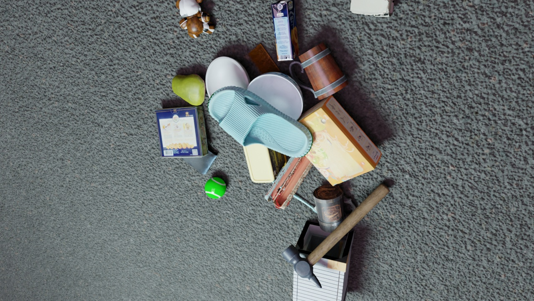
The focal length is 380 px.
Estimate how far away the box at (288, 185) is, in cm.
101.9
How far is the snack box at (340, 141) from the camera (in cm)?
94.7
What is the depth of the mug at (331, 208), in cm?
105.1
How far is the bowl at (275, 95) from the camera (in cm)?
94.5
